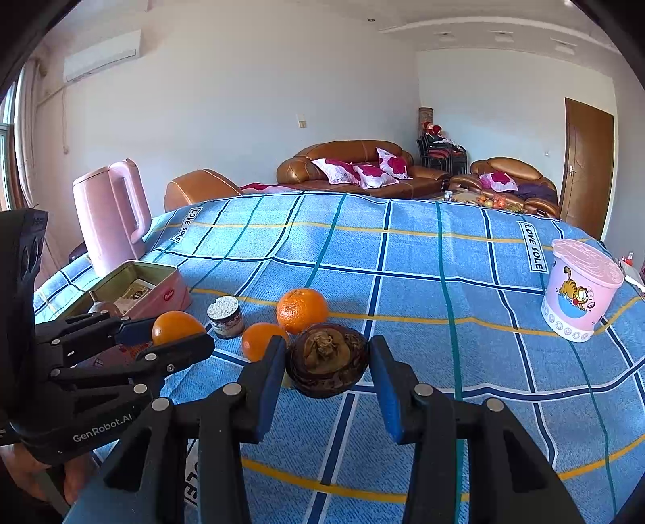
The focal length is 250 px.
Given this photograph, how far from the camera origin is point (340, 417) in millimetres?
147

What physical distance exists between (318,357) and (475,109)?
4.405 metres

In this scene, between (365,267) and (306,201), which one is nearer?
(365,267)

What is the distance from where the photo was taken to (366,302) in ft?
0.813

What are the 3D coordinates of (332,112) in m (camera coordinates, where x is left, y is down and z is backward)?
(-0.089, -2.027, -2.554)

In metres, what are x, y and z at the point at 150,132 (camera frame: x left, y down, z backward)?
(1.566, -1.297, -1.504)

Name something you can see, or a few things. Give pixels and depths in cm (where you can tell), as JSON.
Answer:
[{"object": "pink cartoon tub", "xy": [581, 290]}, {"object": "dark brown wrinkled fruit", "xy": [329, 363], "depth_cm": 10.6}, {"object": "pink kettle", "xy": [109, 214]}]

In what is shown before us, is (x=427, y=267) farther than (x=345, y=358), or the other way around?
(x=427, y=267)

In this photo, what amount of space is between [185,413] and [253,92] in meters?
2.771

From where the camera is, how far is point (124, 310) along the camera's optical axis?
260mm

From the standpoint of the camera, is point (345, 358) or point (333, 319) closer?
point (345, 358)

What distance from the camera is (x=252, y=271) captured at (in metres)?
0.318

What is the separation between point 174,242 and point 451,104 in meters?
4.455

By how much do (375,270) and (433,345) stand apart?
0.427 feet

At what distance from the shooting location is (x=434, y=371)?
0.550 ft

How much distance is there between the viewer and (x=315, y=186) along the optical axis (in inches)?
81.72

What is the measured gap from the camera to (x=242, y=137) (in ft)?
6.870

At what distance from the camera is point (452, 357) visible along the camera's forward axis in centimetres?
17.4
